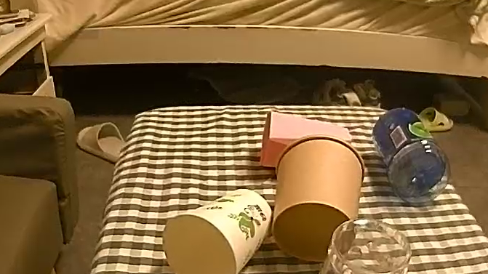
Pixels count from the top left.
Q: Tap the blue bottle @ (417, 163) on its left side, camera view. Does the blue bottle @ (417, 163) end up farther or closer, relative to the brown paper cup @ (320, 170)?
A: Farther
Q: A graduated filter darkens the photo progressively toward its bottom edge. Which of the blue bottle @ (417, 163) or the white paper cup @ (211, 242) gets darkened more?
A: The white paper cup
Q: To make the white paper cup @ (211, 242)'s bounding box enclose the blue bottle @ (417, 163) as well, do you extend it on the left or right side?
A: Right
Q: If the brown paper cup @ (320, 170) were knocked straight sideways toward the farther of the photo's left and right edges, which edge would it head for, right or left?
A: Left
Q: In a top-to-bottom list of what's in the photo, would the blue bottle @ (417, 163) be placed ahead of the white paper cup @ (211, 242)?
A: Yes
